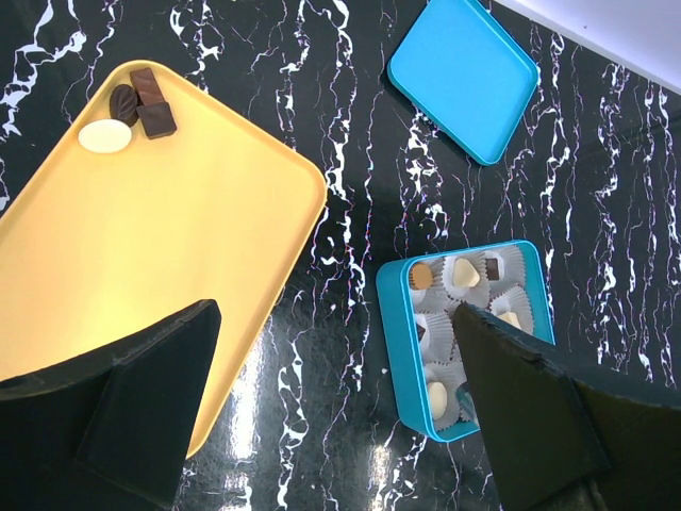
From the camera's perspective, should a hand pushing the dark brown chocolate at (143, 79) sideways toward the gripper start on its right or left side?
left

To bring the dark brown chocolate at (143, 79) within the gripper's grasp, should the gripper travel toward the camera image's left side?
yes

